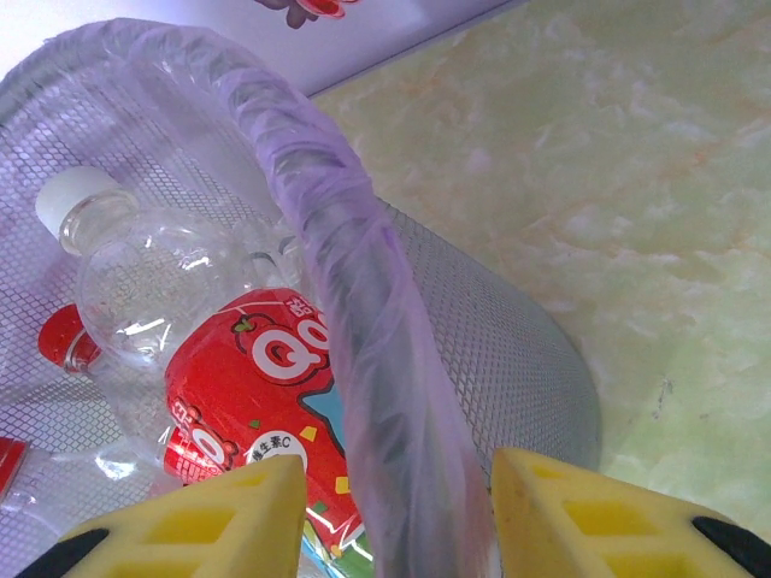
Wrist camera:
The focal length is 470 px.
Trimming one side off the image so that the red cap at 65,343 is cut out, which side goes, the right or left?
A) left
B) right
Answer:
A
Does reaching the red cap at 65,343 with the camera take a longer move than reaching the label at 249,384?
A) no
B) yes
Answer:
B
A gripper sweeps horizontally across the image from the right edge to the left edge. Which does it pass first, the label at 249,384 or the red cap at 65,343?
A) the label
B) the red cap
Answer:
A
